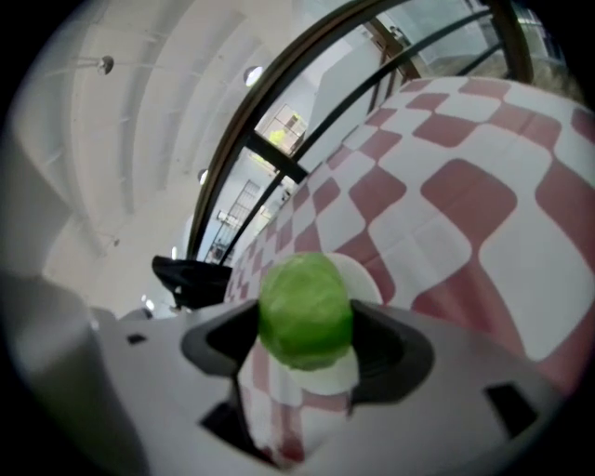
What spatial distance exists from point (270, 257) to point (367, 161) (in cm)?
29.1

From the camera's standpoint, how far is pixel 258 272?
35.4 cm

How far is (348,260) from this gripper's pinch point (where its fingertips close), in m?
0.069

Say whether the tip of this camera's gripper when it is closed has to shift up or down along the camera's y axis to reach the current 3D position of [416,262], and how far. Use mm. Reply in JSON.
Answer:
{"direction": "up", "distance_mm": 29}

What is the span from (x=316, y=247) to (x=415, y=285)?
5.55 inches

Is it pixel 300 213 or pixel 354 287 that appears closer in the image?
pixel 354 287

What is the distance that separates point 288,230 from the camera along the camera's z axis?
1.057 feet

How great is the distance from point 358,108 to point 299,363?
200.8 cm

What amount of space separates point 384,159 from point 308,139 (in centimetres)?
31.4

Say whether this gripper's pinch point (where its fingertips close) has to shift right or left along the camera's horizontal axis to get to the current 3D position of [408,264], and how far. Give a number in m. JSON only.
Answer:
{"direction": "right", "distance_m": 0.096}

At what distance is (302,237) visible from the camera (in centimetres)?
25.6

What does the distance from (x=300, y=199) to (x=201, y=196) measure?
0.451m

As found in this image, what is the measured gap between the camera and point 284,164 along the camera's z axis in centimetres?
44.0

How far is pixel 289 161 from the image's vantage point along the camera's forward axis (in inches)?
17.10

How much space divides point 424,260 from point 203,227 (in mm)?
797

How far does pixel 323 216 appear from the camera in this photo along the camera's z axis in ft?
0.764

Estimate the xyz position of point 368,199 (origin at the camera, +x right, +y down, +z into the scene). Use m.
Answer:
(0.087, -0.044, 0.167)

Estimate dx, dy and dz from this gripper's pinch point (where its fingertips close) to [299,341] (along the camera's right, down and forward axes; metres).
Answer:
(0.006, 0.017, -0.030)

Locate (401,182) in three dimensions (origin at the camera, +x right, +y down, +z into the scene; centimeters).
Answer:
(11.5, -5.8, 13.5)

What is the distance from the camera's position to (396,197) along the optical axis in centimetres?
13.3

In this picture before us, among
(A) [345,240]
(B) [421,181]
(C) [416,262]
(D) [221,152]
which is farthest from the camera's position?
(D) [221,152]

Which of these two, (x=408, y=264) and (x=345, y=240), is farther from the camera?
(x=345, y=240)

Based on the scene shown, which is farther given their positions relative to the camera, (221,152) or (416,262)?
(221,152)

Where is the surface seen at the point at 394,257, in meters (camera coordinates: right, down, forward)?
(0.084, 0.021, 0.110)

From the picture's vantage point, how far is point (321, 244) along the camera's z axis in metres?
0.205

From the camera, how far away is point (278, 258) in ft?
0.976

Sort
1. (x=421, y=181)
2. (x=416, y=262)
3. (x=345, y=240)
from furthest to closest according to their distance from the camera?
(x=345, y=240) > (x=421, y=181) > (x=416, y=262)
